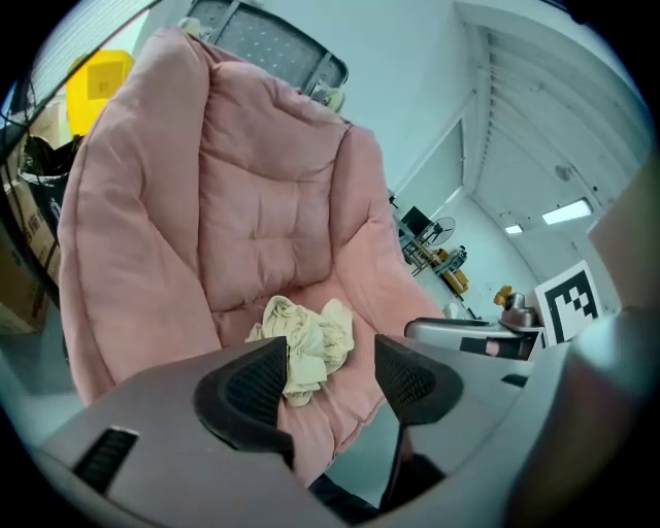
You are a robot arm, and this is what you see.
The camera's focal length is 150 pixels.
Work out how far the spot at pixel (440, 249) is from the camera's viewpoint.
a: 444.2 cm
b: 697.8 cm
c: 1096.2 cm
a
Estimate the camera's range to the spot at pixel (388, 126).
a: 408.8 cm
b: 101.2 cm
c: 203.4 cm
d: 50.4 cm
b
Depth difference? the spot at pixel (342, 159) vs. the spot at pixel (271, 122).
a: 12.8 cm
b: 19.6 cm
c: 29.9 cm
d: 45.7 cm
b
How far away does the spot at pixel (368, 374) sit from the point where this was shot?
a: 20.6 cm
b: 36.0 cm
b
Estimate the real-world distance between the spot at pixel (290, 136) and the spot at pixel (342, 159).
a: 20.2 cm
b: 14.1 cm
a
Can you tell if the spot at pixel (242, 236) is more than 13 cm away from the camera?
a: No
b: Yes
b
